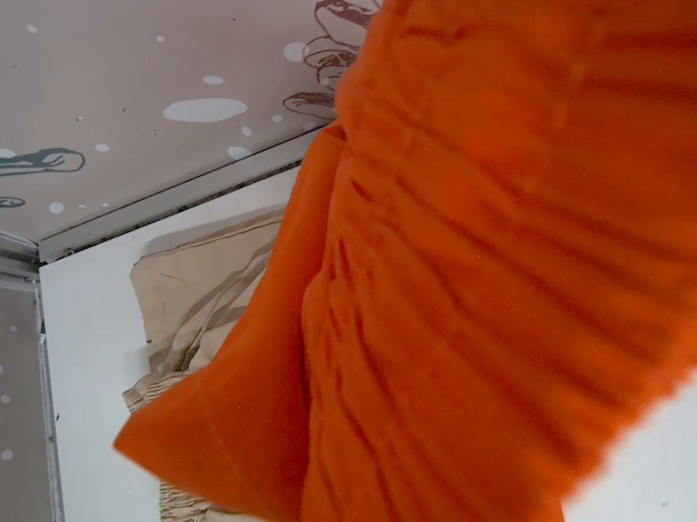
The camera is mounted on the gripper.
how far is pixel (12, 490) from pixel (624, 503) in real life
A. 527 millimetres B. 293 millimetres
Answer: A.
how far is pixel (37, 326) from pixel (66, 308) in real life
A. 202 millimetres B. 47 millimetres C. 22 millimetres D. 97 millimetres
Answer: D.
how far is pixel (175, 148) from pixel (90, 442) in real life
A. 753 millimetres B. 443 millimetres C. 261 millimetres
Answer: C.
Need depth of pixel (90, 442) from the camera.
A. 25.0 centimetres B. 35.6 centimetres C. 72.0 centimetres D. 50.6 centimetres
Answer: B.
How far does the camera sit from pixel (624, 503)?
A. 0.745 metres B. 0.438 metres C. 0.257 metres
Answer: C.
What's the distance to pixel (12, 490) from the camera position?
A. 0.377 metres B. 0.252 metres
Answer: A.
